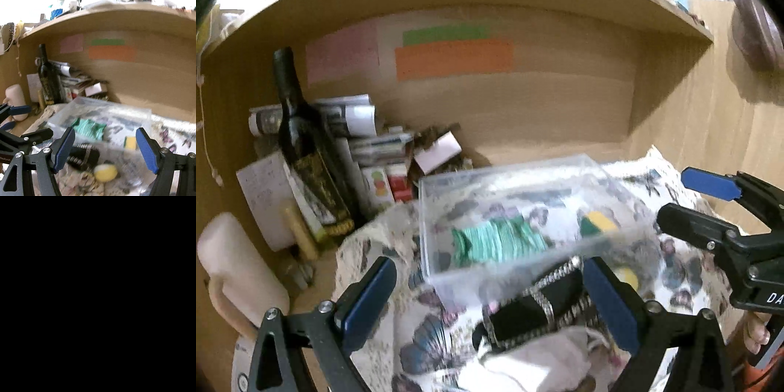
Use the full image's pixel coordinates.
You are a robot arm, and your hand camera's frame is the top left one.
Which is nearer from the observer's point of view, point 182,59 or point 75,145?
point 75,145

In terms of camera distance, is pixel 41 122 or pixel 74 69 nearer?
pixel 41 122

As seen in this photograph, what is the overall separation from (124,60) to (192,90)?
31.4cm

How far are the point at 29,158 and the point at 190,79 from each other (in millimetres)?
486

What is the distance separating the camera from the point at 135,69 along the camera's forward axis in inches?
14.96

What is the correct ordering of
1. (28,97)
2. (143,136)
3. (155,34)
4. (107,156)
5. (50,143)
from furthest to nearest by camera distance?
(28,97)
(155,34)
(50,143)
(107,156)
(143,136)

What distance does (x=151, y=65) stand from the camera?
0.345 m

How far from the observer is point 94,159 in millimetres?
184

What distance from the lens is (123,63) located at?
0.392 metres

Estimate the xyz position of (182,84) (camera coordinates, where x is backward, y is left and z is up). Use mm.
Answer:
(-308, -328, 59)

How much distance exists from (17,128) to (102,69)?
44.6cm

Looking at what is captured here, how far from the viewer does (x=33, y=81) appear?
42.3 centimetres

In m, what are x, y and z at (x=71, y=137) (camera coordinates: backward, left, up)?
(-0.103, 0.028, -0.042)

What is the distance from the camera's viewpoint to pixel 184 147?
0.195 m

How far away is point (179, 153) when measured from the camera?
0.191m

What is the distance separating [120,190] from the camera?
146 mm

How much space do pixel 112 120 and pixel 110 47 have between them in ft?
0.931
